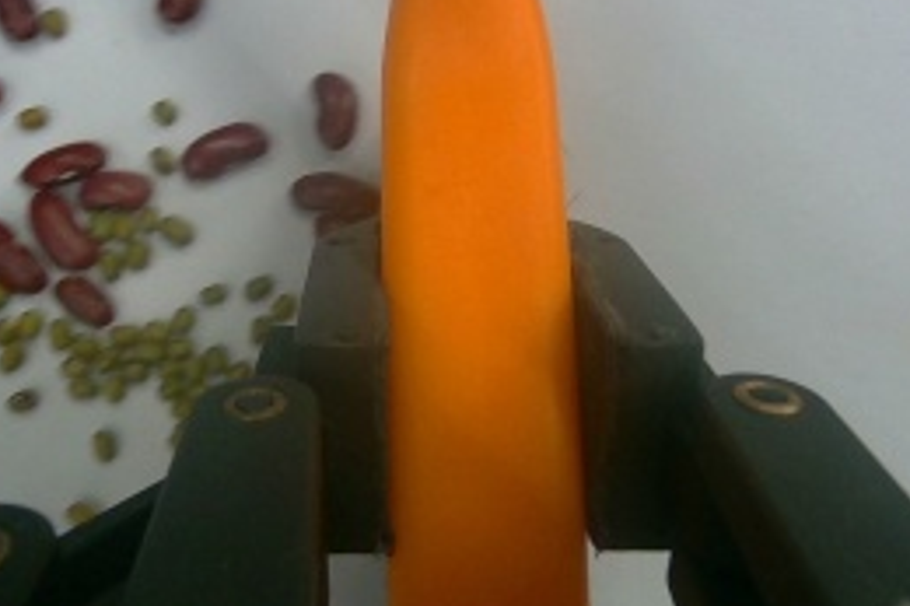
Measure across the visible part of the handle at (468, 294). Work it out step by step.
Real size ≈ 2.1 cm
Edges: (387, 296), (572, 292)
Size in the image = √((572 - 387)² + (296 - 292)²) = 185 px
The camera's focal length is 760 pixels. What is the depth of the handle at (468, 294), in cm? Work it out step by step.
Depth = focal length × real size / size in the image = 760 × 2.1 / 185 = 8.6 cm
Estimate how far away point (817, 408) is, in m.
0.07
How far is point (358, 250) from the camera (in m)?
0.10
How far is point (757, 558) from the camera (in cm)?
6.0
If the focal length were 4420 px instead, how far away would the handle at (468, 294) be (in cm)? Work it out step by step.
Depth = focal length × real size / size in the image = 4420 × 2.1 / 185 = 50.2 cm
